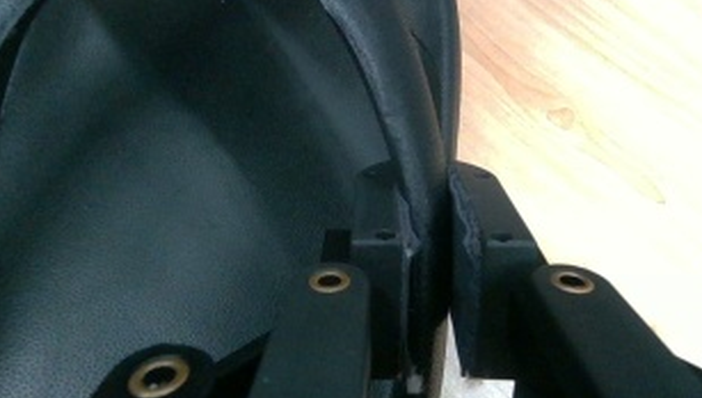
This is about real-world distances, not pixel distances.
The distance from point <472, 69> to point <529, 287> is 17 cm.
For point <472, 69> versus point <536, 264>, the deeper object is point <472, 69>.
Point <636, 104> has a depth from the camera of 24 cm.
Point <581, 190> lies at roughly 21 cm from the camera.
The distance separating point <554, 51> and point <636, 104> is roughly 5 cm.
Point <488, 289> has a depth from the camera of 8 cm.
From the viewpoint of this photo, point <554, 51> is 24 cm away.
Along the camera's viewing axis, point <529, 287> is 7 cm out.
